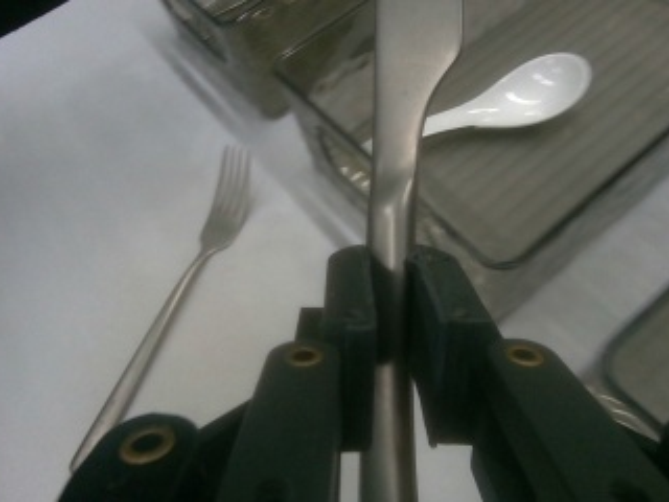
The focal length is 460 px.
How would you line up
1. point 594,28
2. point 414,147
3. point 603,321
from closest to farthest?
point 414,147, point 603,321, point 594,28

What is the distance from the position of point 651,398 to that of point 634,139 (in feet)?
0.464

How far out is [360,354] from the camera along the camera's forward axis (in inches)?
2.74

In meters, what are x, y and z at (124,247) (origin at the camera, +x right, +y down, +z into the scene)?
(-0.131, -0.002, 0.288)

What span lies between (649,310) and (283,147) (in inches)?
8.81

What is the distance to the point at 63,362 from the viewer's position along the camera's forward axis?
0.850 feet

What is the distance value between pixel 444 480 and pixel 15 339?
0.829ft

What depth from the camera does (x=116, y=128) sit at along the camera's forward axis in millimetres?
338

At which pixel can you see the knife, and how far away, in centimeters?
(396, 157), 8.4 centimeters

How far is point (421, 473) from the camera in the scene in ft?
0.645

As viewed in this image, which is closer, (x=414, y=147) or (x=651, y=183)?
(x=414, y=147)

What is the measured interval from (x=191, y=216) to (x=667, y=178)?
0.272 meters

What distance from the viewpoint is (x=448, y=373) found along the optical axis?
70mm

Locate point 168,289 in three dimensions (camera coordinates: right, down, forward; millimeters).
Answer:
(-96, 22, 267)

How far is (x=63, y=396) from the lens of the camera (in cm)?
24.9

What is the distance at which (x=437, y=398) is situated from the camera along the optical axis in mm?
72

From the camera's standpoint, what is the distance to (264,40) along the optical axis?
26.3cm

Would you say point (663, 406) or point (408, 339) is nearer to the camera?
point (408, 339)
